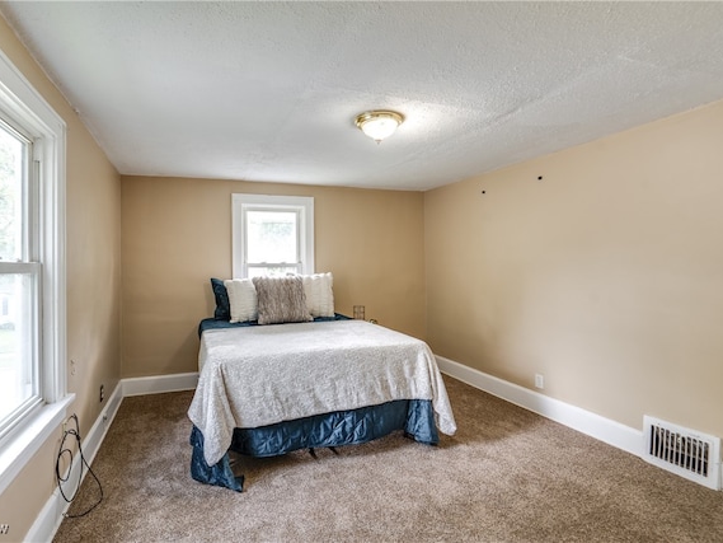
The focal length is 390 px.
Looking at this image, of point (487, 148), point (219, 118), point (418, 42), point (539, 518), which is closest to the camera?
point (418, 42)

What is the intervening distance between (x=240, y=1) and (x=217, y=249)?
115 inches

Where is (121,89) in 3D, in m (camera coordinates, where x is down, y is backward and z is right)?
(-0.90, -1.86, -1.19)

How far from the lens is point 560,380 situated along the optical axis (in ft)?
10.1

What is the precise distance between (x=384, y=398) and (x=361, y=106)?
1.79 metres

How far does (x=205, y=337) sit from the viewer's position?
2.88 metres

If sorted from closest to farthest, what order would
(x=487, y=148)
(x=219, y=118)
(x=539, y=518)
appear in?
1. (x=539, y=518)
2. (x=219, y=118)
3. (x=487, y=148)

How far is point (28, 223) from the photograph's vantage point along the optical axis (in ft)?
5.54

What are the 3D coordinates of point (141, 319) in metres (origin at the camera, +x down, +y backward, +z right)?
(0.47, -3.65, -2.13)

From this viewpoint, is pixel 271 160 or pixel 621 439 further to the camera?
pixel 271 160

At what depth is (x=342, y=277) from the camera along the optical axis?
4.39 metres

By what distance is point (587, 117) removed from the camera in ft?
7.76

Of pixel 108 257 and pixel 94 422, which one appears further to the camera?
pixel 108 257

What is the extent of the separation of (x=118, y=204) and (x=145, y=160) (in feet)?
2.16

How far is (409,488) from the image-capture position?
6.94 feet

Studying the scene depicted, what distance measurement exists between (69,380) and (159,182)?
90.8 inches

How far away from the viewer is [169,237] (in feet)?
12.3

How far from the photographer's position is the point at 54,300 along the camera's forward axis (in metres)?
1.77

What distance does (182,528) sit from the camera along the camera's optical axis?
175cm

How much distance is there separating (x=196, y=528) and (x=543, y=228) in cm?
308

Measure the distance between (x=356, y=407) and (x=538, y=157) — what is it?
2434 millimetres

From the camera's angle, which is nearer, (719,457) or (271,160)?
(719,457)

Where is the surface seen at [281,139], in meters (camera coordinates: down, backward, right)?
(-0.92, -2.67, -0.56)
